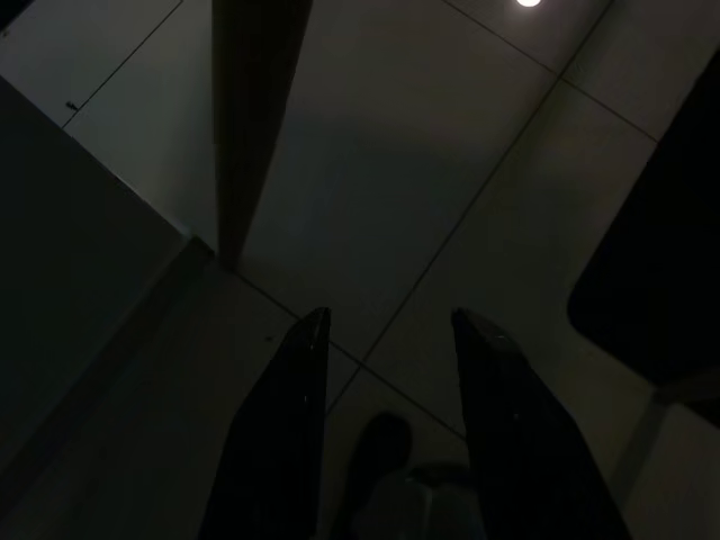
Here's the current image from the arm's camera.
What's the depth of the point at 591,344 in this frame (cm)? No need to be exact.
I'd estimate 66 centimeters.
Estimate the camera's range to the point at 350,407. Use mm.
626 millimeters, roughly.
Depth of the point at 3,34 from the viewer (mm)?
719 millimeters, roughly.
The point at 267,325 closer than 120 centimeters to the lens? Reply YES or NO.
YES.
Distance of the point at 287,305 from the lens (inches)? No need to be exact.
Somewhere near 26 inches.
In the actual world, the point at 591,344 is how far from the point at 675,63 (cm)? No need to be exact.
Around 53 centimeters.
